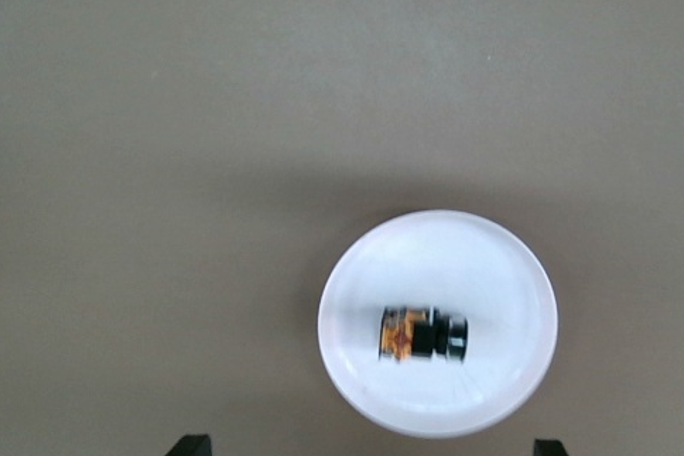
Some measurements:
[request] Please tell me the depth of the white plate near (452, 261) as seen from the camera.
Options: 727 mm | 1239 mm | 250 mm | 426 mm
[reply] 426 mm
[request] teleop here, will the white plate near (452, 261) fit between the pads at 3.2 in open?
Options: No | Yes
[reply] No
